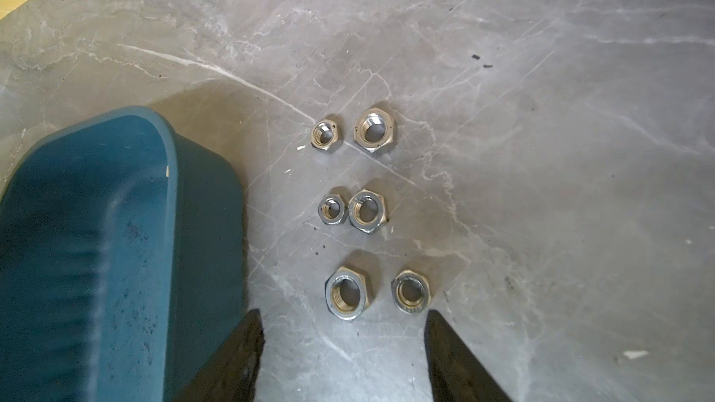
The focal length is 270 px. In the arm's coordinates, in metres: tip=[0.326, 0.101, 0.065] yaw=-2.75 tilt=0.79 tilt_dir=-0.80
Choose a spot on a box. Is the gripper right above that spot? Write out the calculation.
Box: at (71, 241)
Where the gripper would land: (378, 296)
Gap right in the picture ~ -0.231 m
Gap up in the picture ~ 0.025 m
Picture right, in the arm's axes = (cos(yaw), sin(yaw)) = (cos(-2.75), sin(-2.75)) = (-0.924, -0.382)
Picture up, in the arm's axes = (-sin(yaw), cos(yaw)) = (0.382, -0.924)
Move = gap right * picture right + gap up * picture up = -0.231 * (-0.924, -0.382) + 0.025 * (0.382, -0.924) = (0.223, 0.065) m
New position = tip + move = (0.326, 0.101) + (0.223, 0.065) = (0.549, 0.166) m
Length of the move = sqrt(0.223**2 + 0.065**2) = 0.232 m
Lined up (within 0.02 m)? 0.232 >= 0.02, so no
